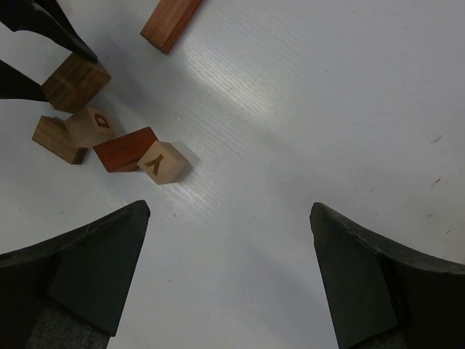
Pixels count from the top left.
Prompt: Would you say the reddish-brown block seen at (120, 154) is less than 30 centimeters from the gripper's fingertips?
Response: yes

